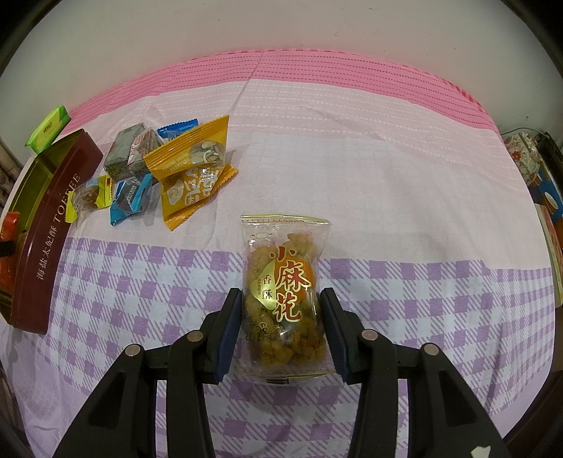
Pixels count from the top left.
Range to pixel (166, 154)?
Looks like 11.4 cm.
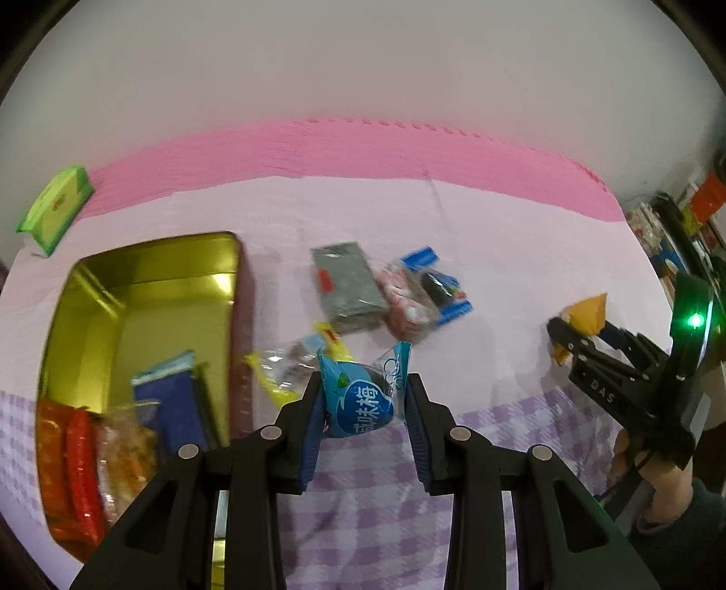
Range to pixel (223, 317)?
Looks like 18.7 cm.
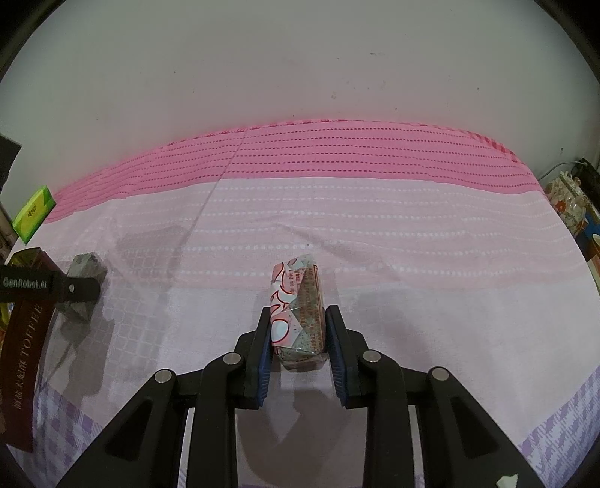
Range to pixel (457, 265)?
Looks like 13.8 cm.
